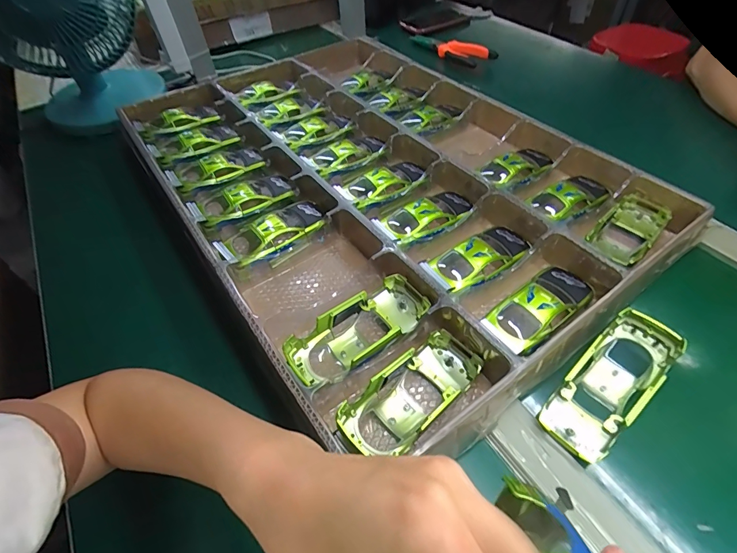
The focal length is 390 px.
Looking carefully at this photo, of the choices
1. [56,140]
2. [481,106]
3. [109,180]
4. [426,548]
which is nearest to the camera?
[426,548]

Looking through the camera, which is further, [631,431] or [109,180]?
[109,180]

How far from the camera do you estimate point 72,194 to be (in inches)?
31.03

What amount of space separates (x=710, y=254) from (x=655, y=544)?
1.051 feet

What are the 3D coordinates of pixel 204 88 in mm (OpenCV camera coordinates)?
(-266, -304, 630)

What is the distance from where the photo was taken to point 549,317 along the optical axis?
34.0 cm

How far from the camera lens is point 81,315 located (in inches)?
39.29

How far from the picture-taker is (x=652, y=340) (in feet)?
1.12

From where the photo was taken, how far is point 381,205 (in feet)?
1.53

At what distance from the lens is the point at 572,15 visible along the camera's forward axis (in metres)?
2.22

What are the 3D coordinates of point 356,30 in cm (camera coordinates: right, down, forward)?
(-2.6, -53.6, 84.8)

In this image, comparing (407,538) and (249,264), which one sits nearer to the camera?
(407,538)

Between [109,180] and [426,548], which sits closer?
[426,548]

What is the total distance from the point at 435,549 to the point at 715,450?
1.054 ft

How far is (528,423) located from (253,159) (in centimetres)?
44.9

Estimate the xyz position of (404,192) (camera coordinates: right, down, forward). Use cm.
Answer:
(4.4, -10.3, 47.7)

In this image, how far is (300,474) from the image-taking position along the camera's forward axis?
5.89 inches

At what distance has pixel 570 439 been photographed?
12.24 inches

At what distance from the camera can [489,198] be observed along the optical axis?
0.44 metres

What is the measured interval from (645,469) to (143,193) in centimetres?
87.5

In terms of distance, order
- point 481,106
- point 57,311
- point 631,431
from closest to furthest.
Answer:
point 631,431 < point 481,106 < point 57,311

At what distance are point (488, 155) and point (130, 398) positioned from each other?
0.49m
